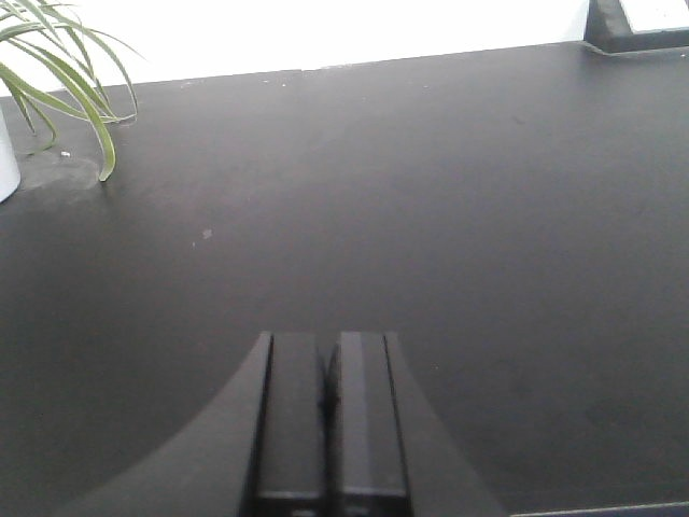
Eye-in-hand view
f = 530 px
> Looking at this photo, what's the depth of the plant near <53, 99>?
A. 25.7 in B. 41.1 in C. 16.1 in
A
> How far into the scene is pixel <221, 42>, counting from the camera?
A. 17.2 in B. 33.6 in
B
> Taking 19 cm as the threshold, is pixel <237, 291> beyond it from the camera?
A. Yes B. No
A
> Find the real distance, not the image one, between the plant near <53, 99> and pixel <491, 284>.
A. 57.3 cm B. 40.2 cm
A
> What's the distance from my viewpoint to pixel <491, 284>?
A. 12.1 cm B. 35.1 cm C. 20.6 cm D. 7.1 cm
B
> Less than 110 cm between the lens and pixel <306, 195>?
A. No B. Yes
B
